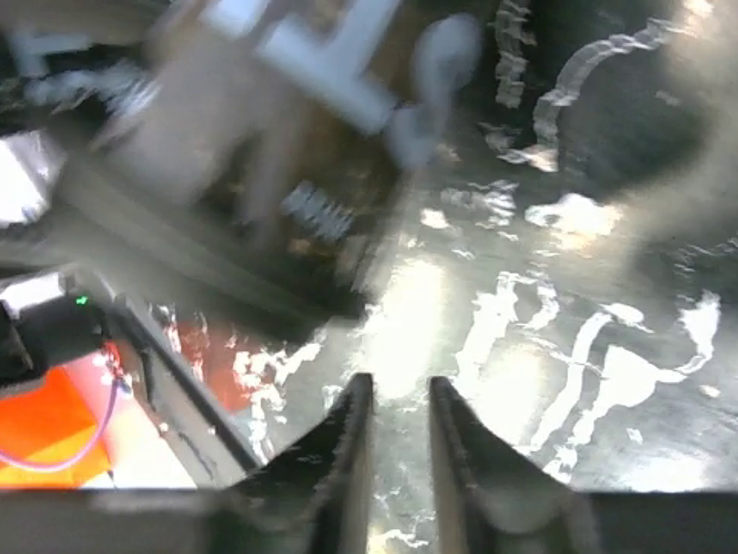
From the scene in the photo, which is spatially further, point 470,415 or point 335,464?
point 470,415

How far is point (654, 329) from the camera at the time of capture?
0.502ft

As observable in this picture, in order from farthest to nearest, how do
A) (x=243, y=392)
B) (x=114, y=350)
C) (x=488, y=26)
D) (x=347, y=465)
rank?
(x=114, y=350) > (x=243, y=392) > (x=488, y=26) > (x=347, y=465)

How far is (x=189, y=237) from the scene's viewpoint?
111 millimetres

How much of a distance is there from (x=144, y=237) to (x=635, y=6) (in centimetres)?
11.5

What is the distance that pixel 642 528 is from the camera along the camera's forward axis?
31mm

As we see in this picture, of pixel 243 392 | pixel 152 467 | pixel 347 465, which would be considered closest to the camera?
pixel 347 465

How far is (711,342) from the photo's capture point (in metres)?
0.142

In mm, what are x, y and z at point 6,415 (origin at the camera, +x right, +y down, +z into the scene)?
(-480, 184, 815)

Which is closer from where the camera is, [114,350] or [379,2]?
[379,2]

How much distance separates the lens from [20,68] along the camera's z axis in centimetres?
30.6

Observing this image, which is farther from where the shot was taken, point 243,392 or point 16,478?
point 16,478

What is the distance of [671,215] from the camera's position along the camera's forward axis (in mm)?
140

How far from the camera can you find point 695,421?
0.497 feet

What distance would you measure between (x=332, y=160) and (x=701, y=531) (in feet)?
0.329

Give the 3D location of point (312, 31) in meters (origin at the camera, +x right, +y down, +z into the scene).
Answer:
(-0.010, -0.046, 0.116)

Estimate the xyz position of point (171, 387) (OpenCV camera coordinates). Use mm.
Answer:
(-168, 94, 518)

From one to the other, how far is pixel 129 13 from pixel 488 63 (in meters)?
0.090

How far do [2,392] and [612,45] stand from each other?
1.822 ft

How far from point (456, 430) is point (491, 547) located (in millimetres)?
59

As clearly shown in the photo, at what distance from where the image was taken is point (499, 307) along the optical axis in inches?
7.64

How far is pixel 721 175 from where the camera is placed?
0.421 feet

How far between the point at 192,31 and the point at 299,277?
0.048m
